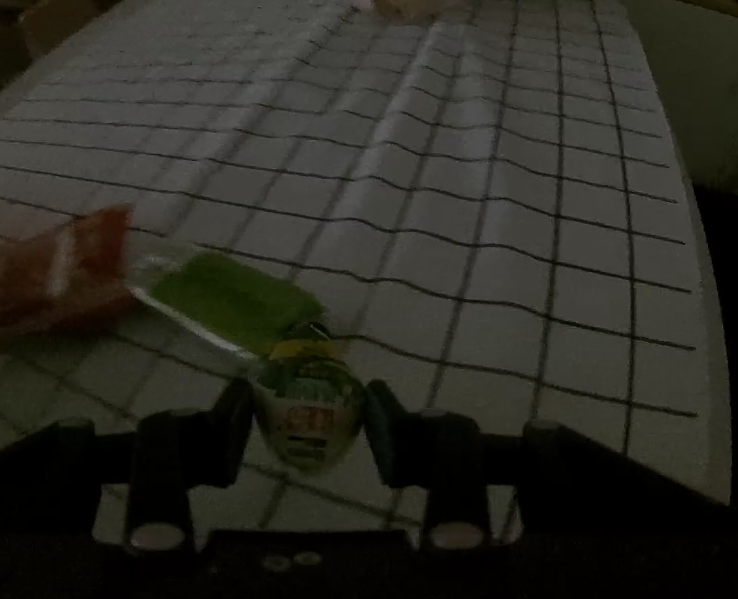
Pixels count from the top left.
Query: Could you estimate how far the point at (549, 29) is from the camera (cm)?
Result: Roughly 45.7cm from the viewpoint.
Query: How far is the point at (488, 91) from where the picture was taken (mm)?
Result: Looks like 379mm.
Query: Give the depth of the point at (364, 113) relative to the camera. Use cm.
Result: The depth is 37.5cm.
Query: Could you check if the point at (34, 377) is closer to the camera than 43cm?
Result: Yep
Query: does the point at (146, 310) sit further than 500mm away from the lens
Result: Nope
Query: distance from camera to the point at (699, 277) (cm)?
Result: Looks like 25.5cm.
